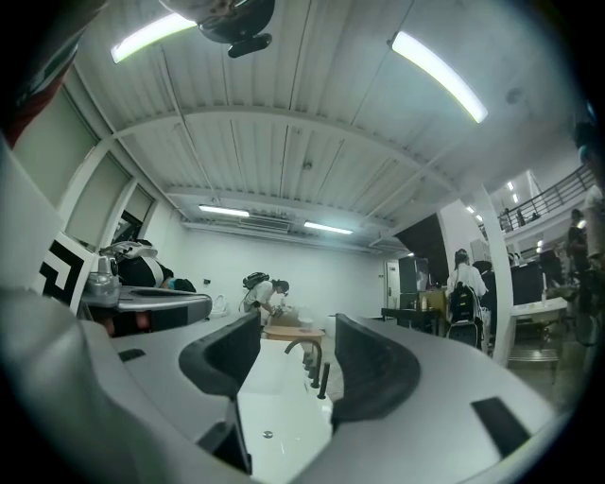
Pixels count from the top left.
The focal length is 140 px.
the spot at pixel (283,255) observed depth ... 158.8 inches
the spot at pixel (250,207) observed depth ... 126.0 inches
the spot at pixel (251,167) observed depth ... 81.9 inches
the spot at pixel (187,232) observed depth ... 145.7 inches
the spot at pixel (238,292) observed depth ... 138.2 inches
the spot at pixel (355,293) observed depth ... 160.0 inches
